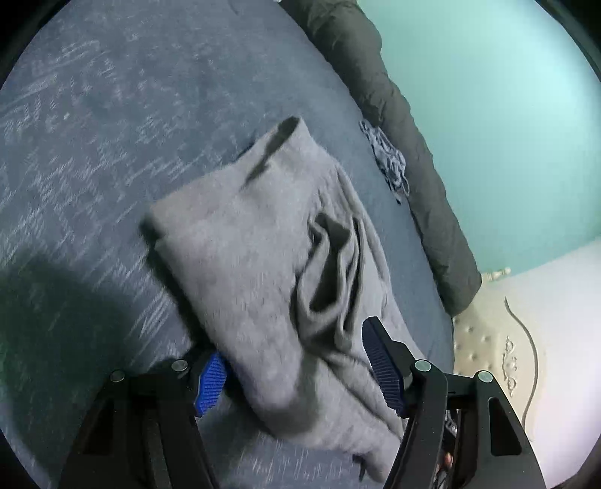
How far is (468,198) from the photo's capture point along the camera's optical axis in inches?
39.91

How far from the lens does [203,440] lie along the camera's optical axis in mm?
76

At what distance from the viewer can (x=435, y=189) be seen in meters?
0.852

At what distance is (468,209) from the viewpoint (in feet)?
3.471

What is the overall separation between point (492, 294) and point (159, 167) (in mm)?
1756

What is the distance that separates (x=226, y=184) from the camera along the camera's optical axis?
0.113 meters

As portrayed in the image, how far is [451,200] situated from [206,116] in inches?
51.85

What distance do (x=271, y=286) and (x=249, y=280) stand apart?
0.014 metres

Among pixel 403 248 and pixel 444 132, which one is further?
pixel 444 132

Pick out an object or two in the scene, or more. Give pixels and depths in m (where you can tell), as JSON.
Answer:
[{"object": "blue bedspread", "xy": [94, 151]}, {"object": "grey knitted garment", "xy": [263, 271], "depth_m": 0.112}, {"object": "rolled dark olive blanket", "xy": [398, 124], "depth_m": 0.677}, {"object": "cream headboard", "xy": [496, 339]}]

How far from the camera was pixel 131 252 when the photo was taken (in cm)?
7.8

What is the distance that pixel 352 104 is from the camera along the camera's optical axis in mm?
612

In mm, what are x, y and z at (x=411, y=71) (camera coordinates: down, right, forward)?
(-843, 506, 712)

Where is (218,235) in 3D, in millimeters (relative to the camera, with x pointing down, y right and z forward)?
(-9, -35, 95)

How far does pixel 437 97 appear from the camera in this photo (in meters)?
0.750

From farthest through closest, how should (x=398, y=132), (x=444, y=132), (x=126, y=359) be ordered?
(x=444, y=132)
(x=398, y=132)
(x=126, y=359)

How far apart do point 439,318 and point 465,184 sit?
2.382 feet

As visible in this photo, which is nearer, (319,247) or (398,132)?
(319,247)
